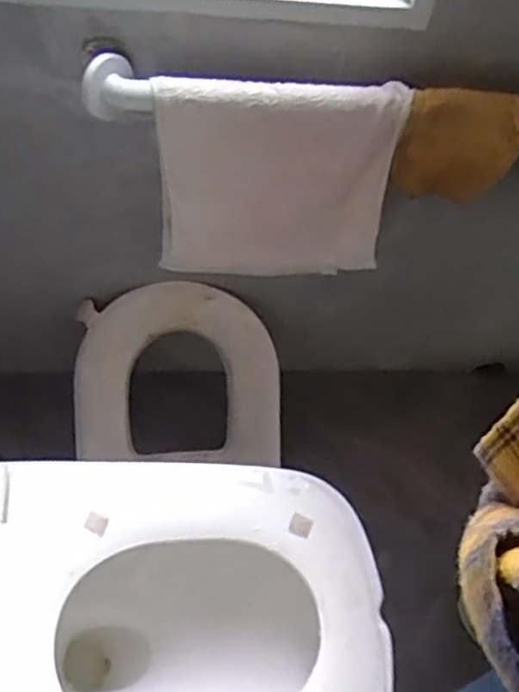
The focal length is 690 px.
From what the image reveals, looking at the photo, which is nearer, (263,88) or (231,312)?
(263,88)

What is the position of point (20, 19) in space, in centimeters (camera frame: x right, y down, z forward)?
(-27.7, -37.9, 79.5)

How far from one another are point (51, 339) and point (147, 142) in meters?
0.529

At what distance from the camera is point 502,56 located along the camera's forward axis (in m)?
0.886

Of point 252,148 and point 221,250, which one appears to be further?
point 221,250

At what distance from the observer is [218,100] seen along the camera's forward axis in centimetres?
82.0

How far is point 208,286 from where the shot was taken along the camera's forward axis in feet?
4.110

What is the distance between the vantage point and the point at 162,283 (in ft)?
4.065

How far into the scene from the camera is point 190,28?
0.831m

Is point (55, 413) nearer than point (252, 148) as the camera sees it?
No

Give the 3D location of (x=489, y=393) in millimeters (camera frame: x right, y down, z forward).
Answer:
(534, 109, 1585)

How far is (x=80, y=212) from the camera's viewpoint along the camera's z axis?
1.102m

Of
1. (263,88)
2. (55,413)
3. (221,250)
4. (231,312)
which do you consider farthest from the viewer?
(55,413)

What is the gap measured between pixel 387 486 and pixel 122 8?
1116mm

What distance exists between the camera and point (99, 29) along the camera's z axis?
0.813m

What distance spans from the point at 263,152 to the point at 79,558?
0.562 meters

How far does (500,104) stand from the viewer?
2.834 ft

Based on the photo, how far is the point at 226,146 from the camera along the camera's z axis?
0.872 metres

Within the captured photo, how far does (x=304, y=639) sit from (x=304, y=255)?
53.8cm

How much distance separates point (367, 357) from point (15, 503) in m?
0.870

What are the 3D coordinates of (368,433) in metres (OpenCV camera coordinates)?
(0.250, 0.200, 1.571)

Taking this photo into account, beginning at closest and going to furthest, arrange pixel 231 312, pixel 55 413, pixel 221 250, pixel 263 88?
pixel 263 88 → pixel 221 250 → pixel 231 312 → pixel 55 413

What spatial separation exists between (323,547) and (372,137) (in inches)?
20.92
